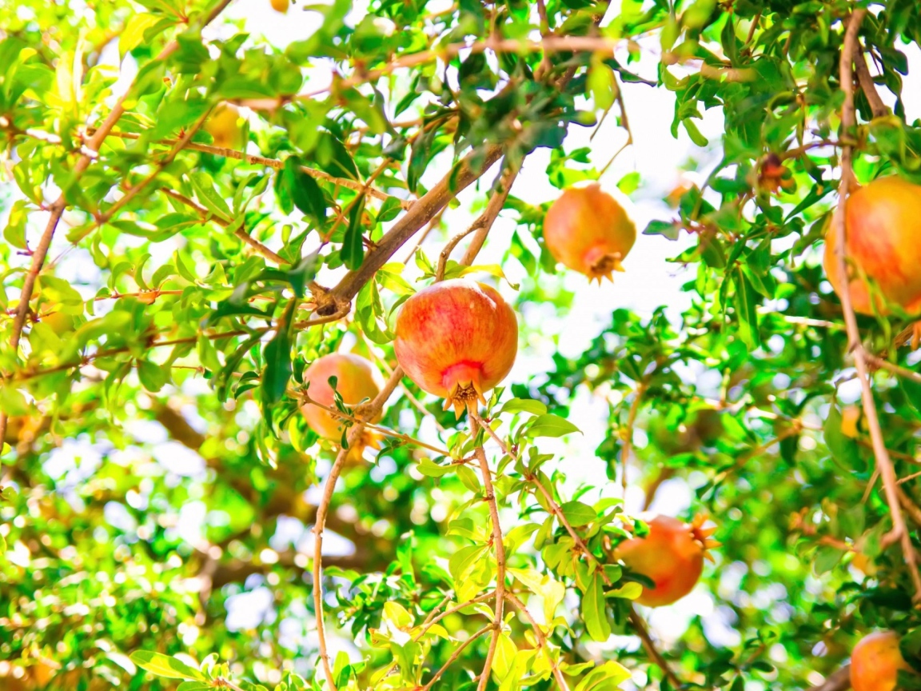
In this image, the depth of the green leaf at pixel (277,367) is roughly 79.8 centimeters.
The real-world width of the green leaf at pixel (277,367) is close to 1.6 centimeters.
The estimated depth of the thick brown branch at pixel (417,219) from the camera is 91.4 centimeters.
The span of the orange pomegranate at pixel (456,341) from edge to edge is 8.5 centimeters.
Measured from the camera, the thin twig at pixel (272,165) is 90.8 centimeters away.
The distance from the thin twig at pixel (272,165) to the orange pomegranate at pixel (456,341) is 17.7 centimeters.
From the green leaf at pixel (277,367) to the thick brown branch at pixel (417,219) it is 17.4 centimeters.
Edge to edge, the thick brown branch at pixel (417,219) spans 1.4 centimeters.
